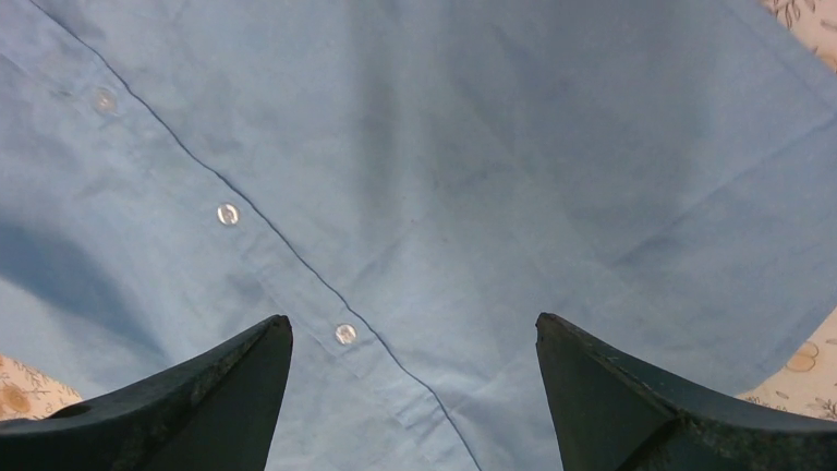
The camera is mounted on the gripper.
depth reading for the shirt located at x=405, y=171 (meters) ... 0.220
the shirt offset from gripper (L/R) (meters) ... 0.004 left
